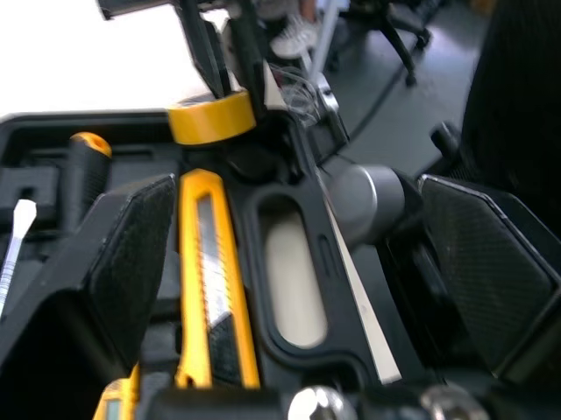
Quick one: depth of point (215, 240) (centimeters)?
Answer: About 19.1 cm
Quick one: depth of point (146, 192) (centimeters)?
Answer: About 7.8 cm
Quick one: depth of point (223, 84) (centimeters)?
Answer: About 18.7 cm
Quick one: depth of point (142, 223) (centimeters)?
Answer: About 7.3 cm
